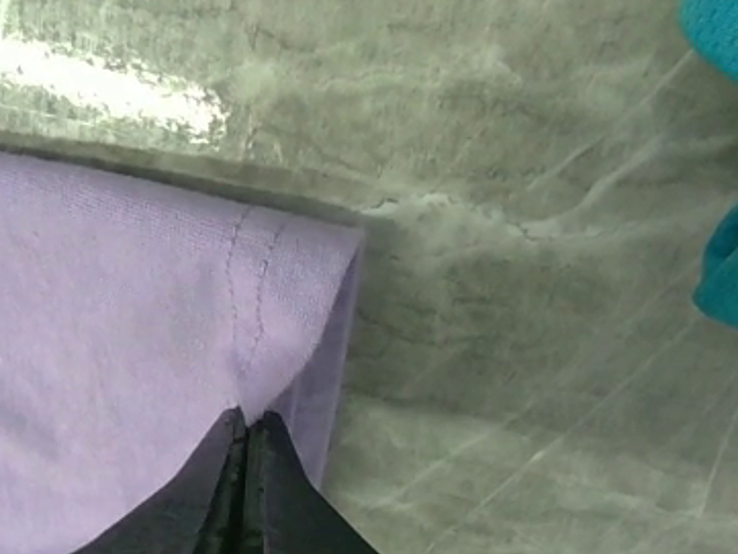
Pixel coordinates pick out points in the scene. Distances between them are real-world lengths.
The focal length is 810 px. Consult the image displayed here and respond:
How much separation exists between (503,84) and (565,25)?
0.038 ft

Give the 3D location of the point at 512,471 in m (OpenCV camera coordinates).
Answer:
(0.028, 0.039, 0.162)

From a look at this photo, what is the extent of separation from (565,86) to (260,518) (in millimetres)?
77

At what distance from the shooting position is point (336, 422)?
16.3 centimetres

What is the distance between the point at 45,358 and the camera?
16.1 cm

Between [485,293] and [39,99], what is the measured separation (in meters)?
0.085

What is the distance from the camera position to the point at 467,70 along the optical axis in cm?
12.5

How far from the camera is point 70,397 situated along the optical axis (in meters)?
0.165

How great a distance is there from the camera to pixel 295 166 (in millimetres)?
137

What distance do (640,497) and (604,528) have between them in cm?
1.1

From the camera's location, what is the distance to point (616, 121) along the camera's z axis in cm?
12.6

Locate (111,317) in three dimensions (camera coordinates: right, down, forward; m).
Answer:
(-0.051, 0.008, 0.153)

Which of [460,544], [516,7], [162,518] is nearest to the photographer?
[162,518]

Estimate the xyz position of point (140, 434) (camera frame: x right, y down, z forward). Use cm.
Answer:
(-4.9, 3.4, 16.6)

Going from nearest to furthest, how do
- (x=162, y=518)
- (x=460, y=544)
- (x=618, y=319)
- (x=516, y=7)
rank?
(x=162, y=518) → (x=516, y=7) → (x=618, y=319) → (x=460, y=544)

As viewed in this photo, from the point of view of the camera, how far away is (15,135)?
0.141 meters

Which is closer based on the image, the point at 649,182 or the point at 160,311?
the point at 649,182

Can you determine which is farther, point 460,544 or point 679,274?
point 460,544

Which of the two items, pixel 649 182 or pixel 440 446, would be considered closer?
pixel 649 182

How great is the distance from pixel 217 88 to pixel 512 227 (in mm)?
53

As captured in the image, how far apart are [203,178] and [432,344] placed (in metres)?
0.051

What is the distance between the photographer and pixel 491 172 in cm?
13.2

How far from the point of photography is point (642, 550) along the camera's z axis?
0.167m
